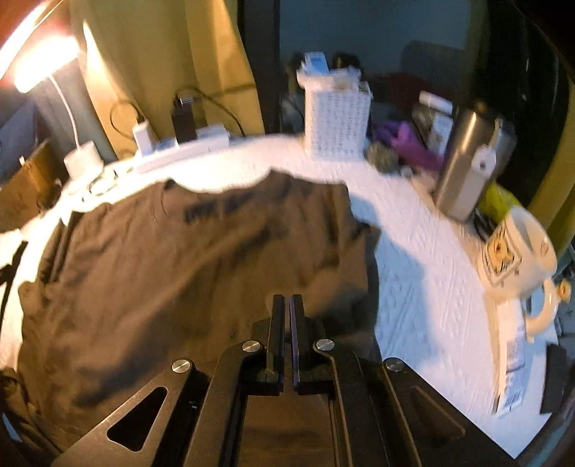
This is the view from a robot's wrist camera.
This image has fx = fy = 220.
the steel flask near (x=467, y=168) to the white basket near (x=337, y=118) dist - 19 centimeters
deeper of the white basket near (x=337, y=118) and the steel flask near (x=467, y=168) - the white basket
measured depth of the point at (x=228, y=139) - 36 centimeters
